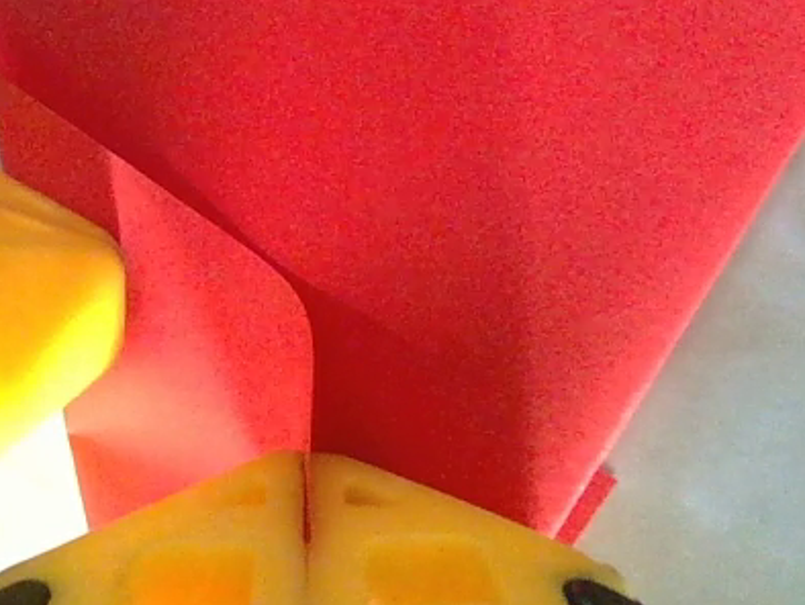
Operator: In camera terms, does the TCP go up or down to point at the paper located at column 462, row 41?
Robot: up
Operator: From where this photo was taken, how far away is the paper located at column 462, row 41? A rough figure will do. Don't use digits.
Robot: eight centimetres
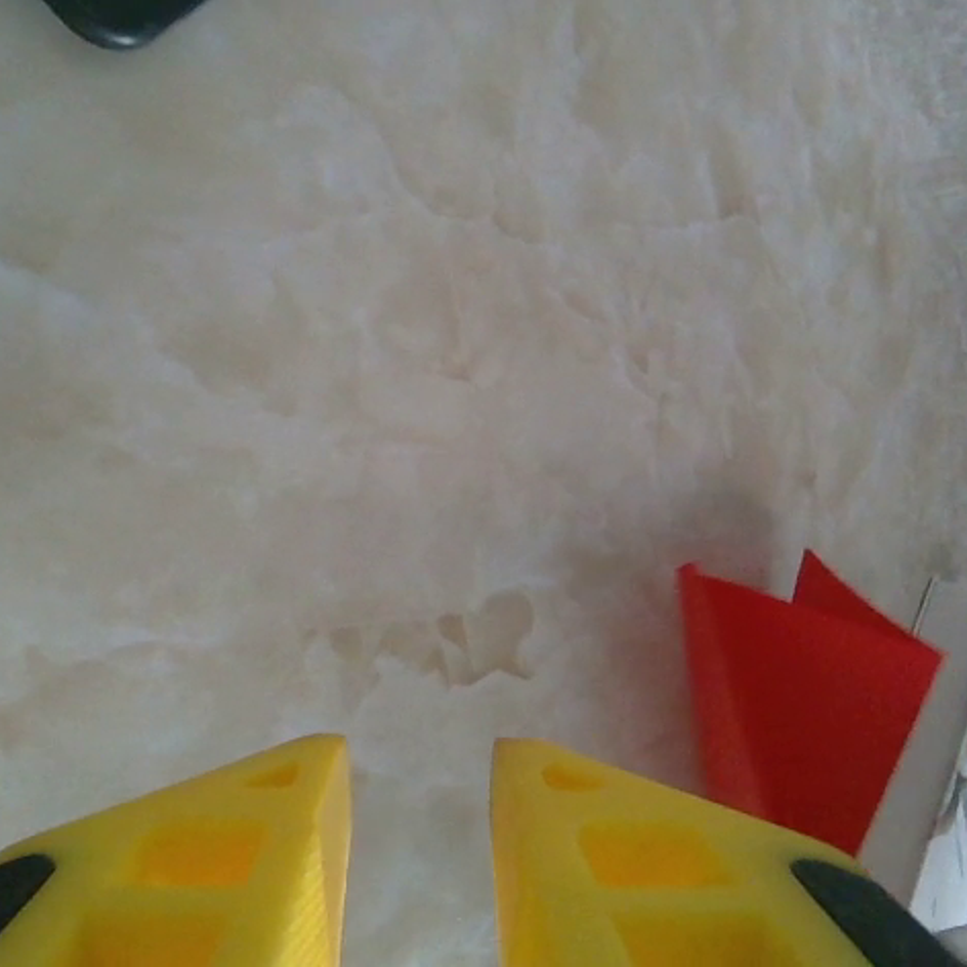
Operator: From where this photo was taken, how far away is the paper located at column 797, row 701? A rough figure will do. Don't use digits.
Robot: twenty-six centimetres
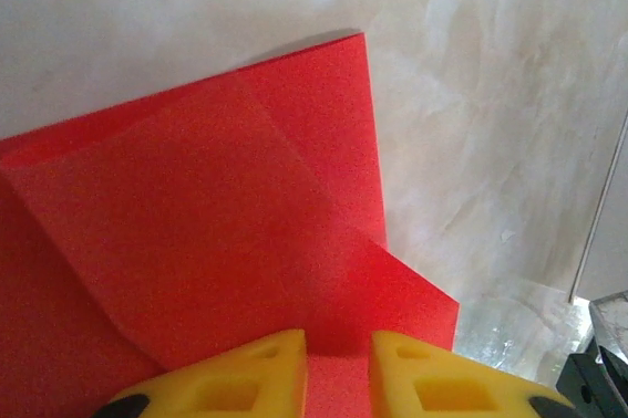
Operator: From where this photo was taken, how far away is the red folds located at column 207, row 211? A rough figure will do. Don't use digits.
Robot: seven centimetres
